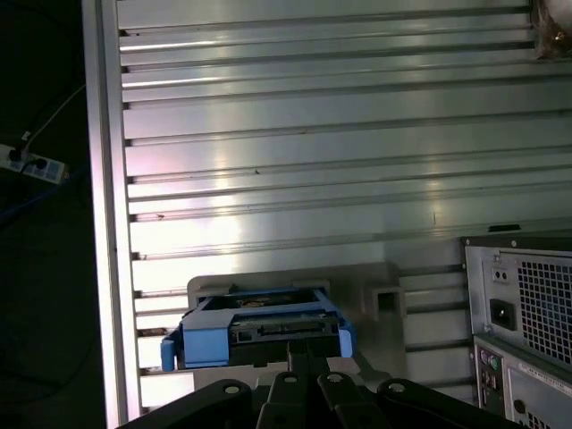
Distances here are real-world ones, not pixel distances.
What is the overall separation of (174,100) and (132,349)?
0.26 meters

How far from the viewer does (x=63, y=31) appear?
1.22 meters

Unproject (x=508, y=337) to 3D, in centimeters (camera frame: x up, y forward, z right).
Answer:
(-11.0, 32.6, 20.9)

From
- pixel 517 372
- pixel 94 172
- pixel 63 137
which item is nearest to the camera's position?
pixel 517 372

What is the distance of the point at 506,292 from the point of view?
326mm

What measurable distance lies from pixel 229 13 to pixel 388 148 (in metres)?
0.23

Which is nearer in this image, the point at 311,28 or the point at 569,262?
the point at 569,262

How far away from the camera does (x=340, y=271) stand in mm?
368

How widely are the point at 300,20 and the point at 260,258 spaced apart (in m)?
0.26

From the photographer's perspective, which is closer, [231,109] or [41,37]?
[231,109]

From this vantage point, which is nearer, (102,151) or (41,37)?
(102,151)

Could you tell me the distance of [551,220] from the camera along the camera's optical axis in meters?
0.38

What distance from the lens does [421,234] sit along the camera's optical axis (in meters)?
0.38

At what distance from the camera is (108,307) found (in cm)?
36.4

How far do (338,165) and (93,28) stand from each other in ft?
0.99

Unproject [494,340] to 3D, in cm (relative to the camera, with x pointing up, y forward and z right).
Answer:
(-11.8, 33.9, 20.3)

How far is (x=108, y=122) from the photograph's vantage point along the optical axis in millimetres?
375

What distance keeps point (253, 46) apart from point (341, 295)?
28.2cm

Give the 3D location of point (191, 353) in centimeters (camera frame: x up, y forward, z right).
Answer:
(-7.9, 20.8, -5.4)

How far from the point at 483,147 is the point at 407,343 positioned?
226mm

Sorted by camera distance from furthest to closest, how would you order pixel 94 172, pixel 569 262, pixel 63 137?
pixel 63 137 → pixel 94 172 → pixel 569 262

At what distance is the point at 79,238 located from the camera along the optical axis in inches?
46.34

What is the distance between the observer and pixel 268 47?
0.38m
